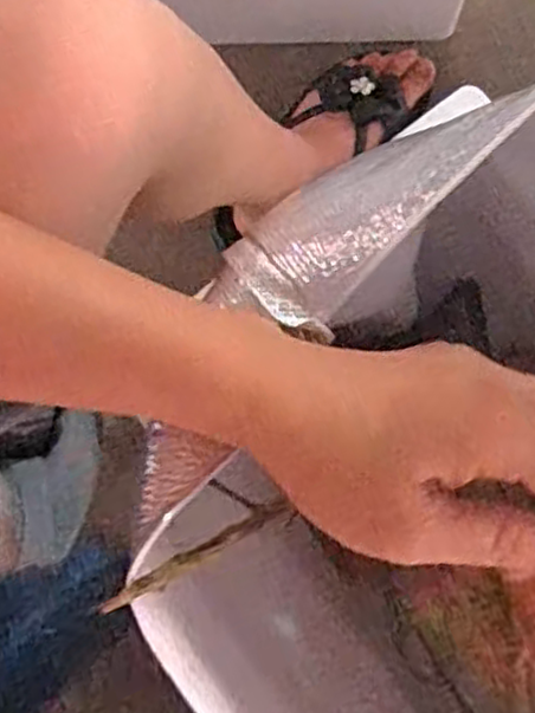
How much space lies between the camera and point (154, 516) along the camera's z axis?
31.0cm

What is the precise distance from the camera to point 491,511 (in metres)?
0.283

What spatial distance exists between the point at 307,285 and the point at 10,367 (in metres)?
0.112

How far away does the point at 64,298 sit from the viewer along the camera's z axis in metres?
0.284

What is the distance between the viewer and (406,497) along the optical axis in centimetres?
27.9

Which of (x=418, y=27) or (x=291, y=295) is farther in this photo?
(x=418, y=27)

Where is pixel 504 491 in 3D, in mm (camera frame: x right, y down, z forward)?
(78, 42, 284)

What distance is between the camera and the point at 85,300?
287 mm

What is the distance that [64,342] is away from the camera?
0.285 metres

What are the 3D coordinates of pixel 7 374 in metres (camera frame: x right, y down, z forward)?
(-0.087, 0.004, 0.292)

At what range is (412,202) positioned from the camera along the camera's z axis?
317 mm

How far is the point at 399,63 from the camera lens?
2.362 feet

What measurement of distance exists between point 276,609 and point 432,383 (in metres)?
0.158

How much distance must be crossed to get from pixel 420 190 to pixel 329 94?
0.411 m

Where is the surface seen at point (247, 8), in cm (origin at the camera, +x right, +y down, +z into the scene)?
(-1.9, -31.5, 70.7)

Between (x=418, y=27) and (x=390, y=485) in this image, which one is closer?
(x=390, y=485)

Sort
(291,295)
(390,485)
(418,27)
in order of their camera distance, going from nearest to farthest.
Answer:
(390,485)
(291,295)
(418,27)

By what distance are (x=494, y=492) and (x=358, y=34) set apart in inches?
22.94

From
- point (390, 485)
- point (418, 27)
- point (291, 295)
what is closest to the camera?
point (390, 485)

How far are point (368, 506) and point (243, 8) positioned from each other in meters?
0.558

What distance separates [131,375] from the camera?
0.290 meters

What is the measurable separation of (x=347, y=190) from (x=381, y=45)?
18.61 inches
